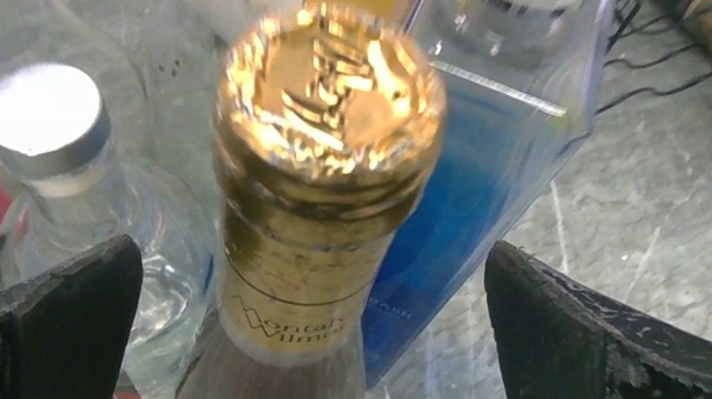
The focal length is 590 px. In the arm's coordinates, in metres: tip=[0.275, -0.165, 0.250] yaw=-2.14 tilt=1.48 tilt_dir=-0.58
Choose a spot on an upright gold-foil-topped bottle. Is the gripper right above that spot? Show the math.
Upright gold-foil-topped bottle: pixel (325, 107)
Where the gripper would land: (311, 247)
Offset right in the image ≈ -0.007 m (measured in the arm's xy plane; from this camera angle, the point appears right of the landing spot)
Offset up in the image ≈ -0.017 m (measured in the arm's xy plane; from this camera angle, the point appears above the landing spot)
Image right, in the arm's axes = (cos(yaw), sin(yaw)) = (cos(-2.14), sin(-2.14)) = (-0.539, -0.842)
Image up, in the arm's axes = (-sin(yaw), cos(yaw)) = (0.842, -0.539)
Move = offset right · image right + offset up · image up = -0.007 · (-0.539, -0.842) + (-0.017) · (0.842, -0.539) = (-0.011, 0.015) m
Goal = tip + move = (0.275, -0.165) + (-0.011, 0.015) = (0.264, -0.150) m
Length of the move = √((-0.011)² + 0.015²) = 0.019 m
Lined up (within 0.02 m)? 0.019 < 0.02, so yes
